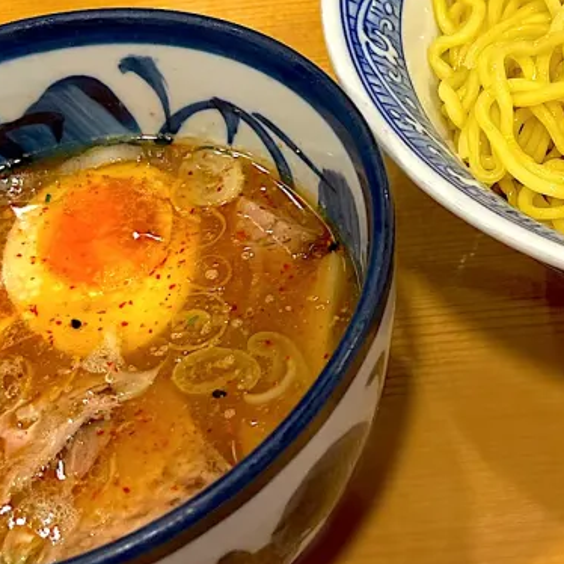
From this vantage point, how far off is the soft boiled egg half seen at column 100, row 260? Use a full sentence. In camera coordinates, the soft boiled egg half seen at column 100, row 260 has a depth of 35.0 centimeters.
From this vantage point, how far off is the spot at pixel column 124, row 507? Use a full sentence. In camera coordinates, the spot at pixel column 124, row 507 has a depth of 29.9 centimeters.
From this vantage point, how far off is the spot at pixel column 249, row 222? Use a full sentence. In camera coordinates, the spot at pixel column 249, row 222 has a depth of 34.7 centimeters.
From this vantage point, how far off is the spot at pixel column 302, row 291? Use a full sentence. In camera coordinates, the spot at pixel column 302, row 291 has a depth of 33.1 centimeters.
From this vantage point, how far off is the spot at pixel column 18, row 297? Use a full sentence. In camera coordinates, the spot at pixel column 18, row 297 has a depth of 34.2 centimeters.
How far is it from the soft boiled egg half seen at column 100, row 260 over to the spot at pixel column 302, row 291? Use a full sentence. As the crow flies, the soft boiled egg half seen at column 100, row 260 to the spot at pixel column 302, row 291 is 5.4 centimeters.
